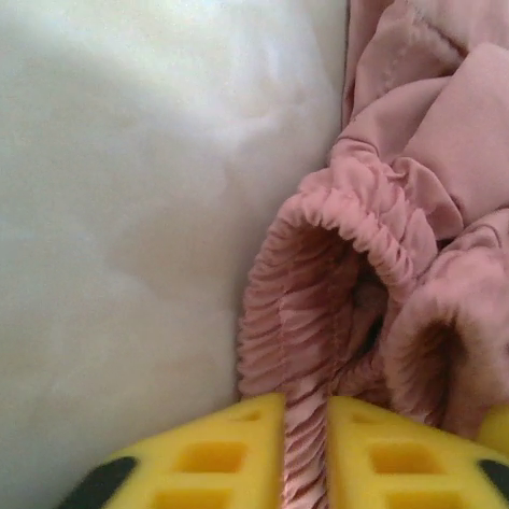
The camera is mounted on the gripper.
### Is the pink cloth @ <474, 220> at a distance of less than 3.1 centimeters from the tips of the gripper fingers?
no

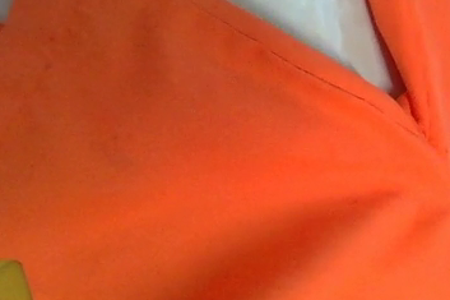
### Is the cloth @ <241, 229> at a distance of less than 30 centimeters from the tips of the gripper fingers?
yes

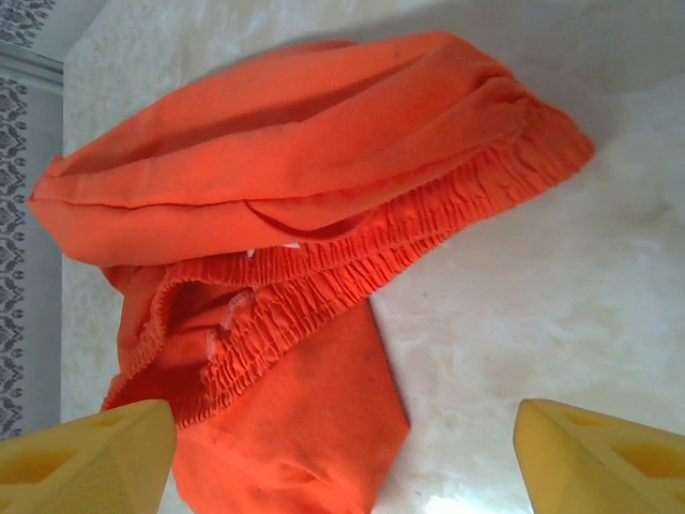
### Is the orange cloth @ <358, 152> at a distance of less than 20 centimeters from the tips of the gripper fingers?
yes

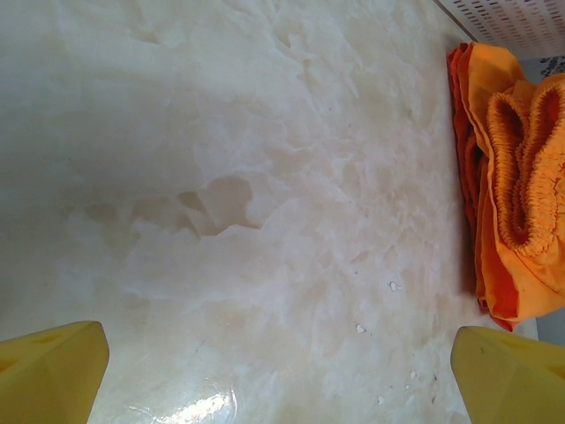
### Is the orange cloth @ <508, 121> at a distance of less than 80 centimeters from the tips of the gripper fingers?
yes

